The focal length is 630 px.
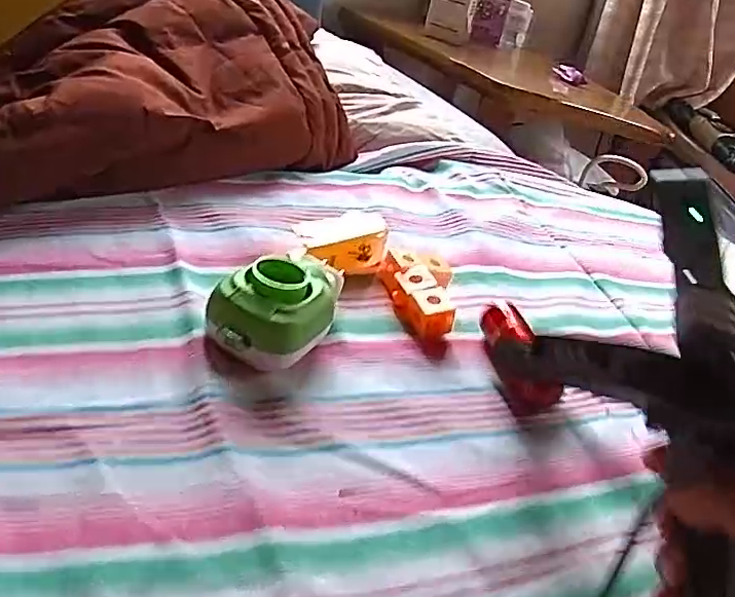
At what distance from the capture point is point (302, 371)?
1.008ft

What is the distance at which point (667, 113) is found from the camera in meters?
1.643

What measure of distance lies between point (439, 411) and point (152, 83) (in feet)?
1.001

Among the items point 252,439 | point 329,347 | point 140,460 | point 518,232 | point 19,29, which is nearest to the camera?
point 140,460

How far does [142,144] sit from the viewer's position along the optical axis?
1.297 feet

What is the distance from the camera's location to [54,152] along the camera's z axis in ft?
1.181

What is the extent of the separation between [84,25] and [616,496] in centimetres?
58.3

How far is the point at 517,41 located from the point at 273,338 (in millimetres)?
1399

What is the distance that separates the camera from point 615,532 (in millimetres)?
279

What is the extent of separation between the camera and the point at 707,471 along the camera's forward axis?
21.8cm

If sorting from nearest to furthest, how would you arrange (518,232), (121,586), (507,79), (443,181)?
(121,586) < (518,232) < (443,181) < (507,79)

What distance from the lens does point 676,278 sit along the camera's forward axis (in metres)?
0.235

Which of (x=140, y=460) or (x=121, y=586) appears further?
(x=140, y=460)

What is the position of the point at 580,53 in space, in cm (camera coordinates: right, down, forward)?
(62.4, -72.1, 164.7)

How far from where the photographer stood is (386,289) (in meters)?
0.393

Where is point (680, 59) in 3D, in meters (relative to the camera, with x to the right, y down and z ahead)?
(0.900, -0.724, 1.552)

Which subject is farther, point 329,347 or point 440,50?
point 440,50

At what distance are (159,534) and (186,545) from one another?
1.1 cm

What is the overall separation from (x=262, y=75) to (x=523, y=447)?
347mm

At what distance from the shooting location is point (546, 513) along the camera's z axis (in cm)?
27.6

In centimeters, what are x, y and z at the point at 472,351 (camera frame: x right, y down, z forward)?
(6.1, 2.9, 36.6)

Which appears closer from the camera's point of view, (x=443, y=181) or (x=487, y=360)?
(x=487, y=360)

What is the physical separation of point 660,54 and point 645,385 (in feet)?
5.503
